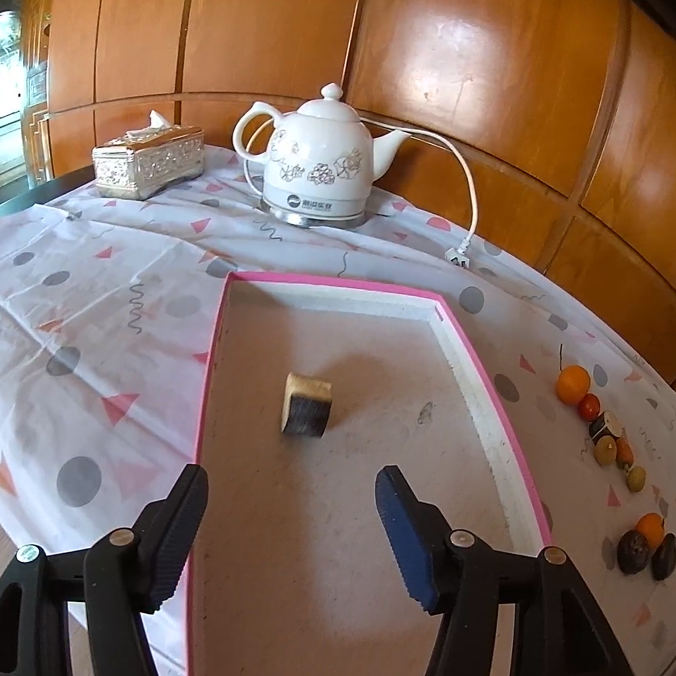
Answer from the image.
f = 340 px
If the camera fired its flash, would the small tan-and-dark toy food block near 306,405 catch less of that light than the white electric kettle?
No.
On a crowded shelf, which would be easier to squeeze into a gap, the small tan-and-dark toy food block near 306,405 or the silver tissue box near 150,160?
The small tan-and-dark toy food block.
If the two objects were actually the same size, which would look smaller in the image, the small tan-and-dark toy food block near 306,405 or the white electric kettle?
The white electric kettle.
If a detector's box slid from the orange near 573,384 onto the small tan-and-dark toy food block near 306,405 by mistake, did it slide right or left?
Left.
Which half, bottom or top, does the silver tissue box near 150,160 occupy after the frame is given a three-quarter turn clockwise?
Bottom.
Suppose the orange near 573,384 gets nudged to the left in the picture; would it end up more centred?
Yes.
